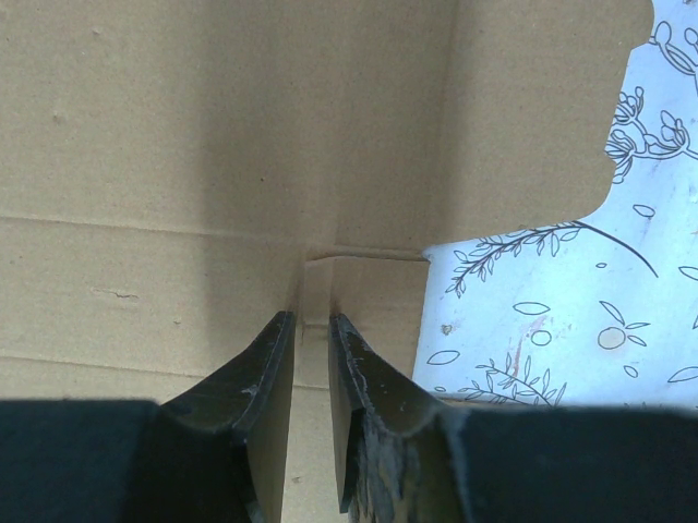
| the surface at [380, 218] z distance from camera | 14 centimeters |
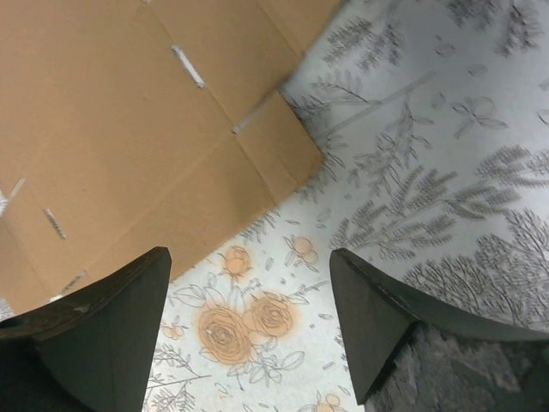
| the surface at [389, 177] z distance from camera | 18 centimeters |
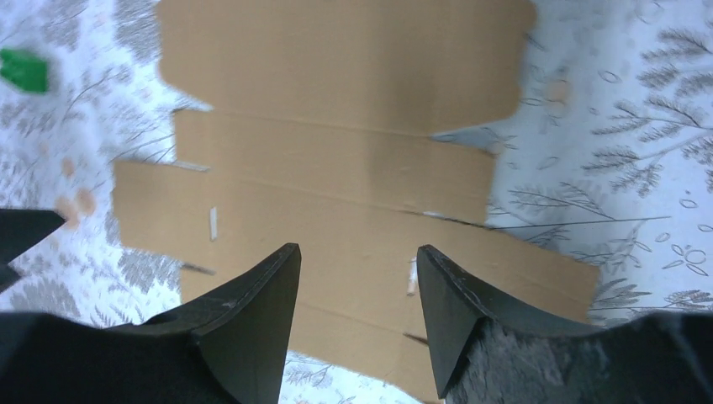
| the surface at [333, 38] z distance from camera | 23 centimeters |
